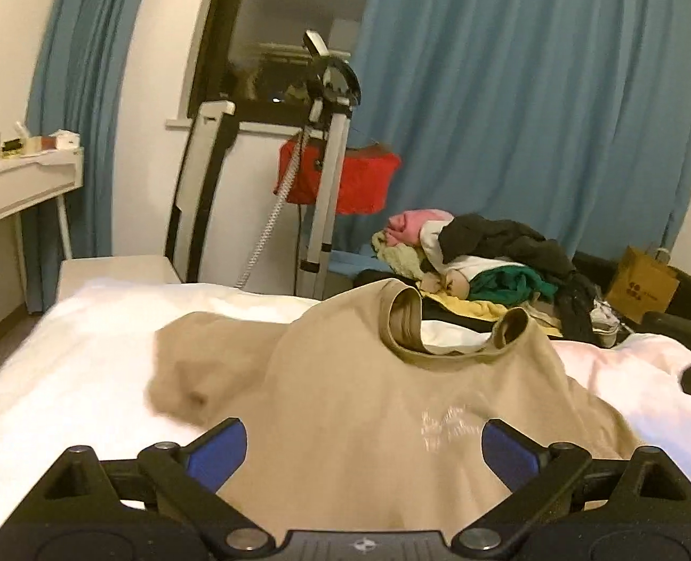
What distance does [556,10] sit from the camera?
1.177 meters

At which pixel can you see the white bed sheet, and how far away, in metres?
(67, 362), 0.314 metres

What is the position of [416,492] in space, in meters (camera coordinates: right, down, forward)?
(0.048, 0.146, 0.243)

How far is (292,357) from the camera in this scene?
35.1 cm

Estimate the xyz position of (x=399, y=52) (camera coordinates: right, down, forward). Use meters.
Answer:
(0.186, -0.861, 1.305)

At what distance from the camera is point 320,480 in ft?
0.802

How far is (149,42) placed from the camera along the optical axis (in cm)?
133.4

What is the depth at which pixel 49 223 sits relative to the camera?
1.397 metres

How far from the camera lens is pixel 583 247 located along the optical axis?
152.3cm

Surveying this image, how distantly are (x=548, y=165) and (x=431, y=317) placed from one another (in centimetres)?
92.2

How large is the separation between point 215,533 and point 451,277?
3.704ft

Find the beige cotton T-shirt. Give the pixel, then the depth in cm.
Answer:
(388,399), 32.4 cm

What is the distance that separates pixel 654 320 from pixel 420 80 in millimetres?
1184

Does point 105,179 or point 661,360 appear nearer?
point 661,360

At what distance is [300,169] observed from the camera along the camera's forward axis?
3.435ft

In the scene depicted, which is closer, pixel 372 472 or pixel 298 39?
pixel 372 472

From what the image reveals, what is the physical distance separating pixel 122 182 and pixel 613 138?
2142mm

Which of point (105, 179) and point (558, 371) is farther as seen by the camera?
point (105, 179)

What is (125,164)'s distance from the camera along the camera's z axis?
59.48 inches
